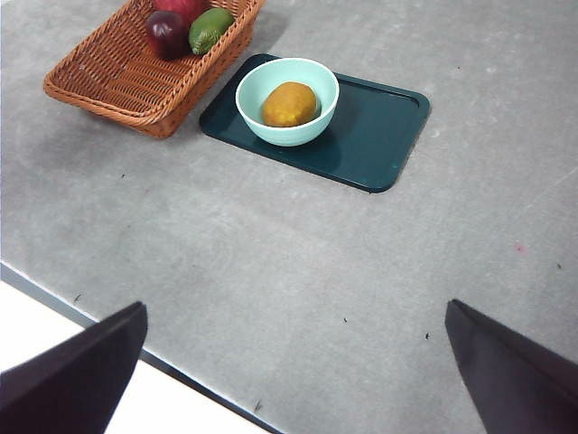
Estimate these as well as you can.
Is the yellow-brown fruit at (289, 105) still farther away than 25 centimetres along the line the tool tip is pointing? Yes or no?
yes
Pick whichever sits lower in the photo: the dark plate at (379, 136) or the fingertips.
the fingertips
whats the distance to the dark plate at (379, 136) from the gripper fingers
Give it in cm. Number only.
40.4
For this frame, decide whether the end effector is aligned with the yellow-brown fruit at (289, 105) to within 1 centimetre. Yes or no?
no
